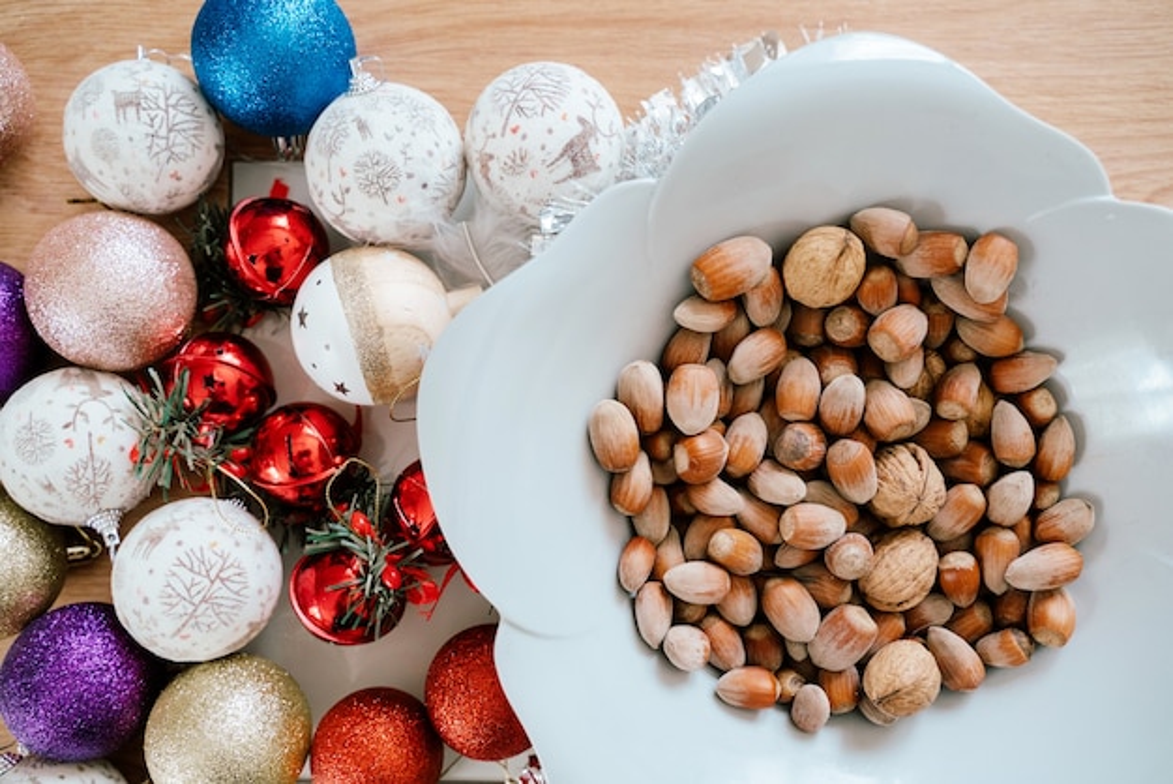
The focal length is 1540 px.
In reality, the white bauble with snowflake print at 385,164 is 0.059 m wide.
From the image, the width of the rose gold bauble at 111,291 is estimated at 0.065 m.
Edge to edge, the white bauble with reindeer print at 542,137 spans 0.058 m.
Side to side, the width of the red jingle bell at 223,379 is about 0.040 m.
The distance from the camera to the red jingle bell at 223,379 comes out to 0.587 m.
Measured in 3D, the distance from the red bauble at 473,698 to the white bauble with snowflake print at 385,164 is 0.201 m.
